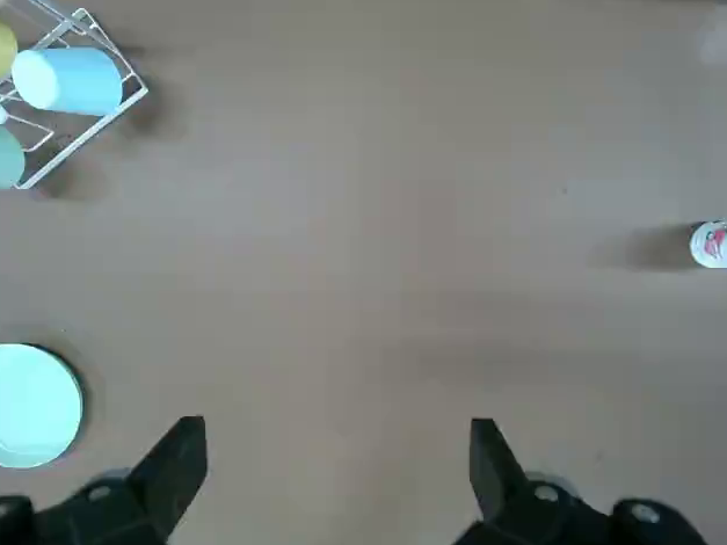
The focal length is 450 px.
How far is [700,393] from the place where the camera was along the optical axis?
658 mm

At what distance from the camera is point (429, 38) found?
622 millimetres

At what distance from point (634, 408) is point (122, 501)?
0.742 meters

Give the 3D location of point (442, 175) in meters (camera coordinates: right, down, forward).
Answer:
(0.111, -0.136, 0.636)

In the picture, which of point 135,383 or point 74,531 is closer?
point 74,531

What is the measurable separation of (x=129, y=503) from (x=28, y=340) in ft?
2.359

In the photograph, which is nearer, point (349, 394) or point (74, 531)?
point (74, 531)

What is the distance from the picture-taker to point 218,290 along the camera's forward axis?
0.649 meters

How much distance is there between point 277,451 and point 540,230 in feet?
1.653

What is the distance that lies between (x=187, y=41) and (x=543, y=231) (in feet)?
1.855

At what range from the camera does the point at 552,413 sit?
0.661m

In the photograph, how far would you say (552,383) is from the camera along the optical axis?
2.156 feet

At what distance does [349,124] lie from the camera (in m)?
0.631

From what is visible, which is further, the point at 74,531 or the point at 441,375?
the point at 441,375

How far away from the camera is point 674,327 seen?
651 millimetres

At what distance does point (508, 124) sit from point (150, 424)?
2.229 ft

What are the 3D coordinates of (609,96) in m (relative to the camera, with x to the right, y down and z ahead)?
(0.344, -0.246, 0.627)

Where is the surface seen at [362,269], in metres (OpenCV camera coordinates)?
(-0.002, -0.004, 0.646)

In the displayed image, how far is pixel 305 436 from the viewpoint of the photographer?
0.665 meters

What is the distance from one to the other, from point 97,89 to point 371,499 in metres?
0.658

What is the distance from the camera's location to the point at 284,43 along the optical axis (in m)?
0.623
